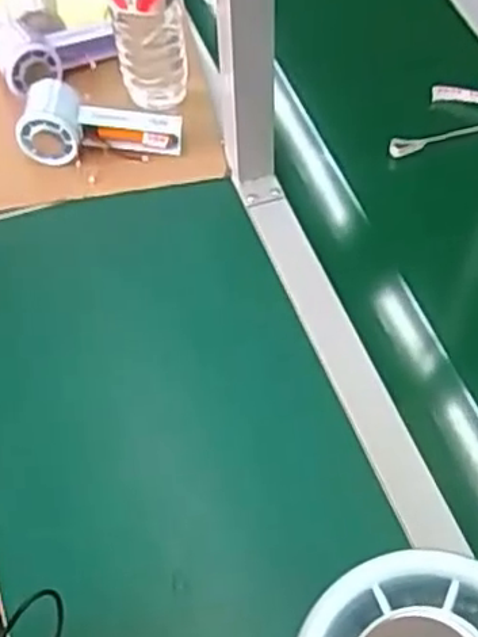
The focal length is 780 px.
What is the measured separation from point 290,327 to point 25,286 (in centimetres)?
25.0

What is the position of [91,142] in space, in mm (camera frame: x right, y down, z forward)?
(-139, -163, 800)

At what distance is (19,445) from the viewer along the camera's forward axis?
71.0 cm

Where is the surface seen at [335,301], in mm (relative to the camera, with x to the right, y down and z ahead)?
(92, -15, 748)

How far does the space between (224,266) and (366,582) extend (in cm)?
61.0

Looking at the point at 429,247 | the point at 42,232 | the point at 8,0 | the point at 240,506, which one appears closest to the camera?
the point at 240,506

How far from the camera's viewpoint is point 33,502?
0.696m

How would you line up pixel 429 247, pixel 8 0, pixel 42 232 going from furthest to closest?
pixel 429 247, pixel 8 0, pixel 42 232

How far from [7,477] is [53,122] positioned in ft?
1.075

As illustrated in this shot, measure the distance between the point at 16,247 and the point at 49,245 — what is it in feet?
0.097

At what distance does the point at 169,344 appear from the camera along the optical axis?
75.4 cm

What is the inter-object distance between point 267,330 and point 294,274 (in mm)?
59

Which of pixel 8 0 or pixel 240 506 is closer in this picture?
pixel 240 506

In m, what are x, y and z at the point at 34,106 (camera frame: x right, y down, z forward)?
(-0.185, -0.189, 0.775)

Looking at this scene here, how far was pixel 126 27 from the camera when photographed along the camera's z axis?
2.591 ft

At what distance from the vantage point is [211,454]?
725 millimetres

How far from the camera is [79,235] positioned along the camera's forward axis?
2.551 feet

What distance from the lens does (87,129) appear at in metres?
0.792

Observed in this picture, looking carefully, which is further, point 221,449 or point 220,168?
point 220,168

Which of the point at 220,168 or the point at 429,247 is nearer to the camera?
the point at 220,168

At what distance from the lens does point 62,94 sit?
806 mm

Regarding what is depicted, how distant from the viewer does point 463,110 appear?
873 millimetres

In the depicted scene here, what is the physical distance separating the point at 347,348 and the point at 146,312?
0.639ft
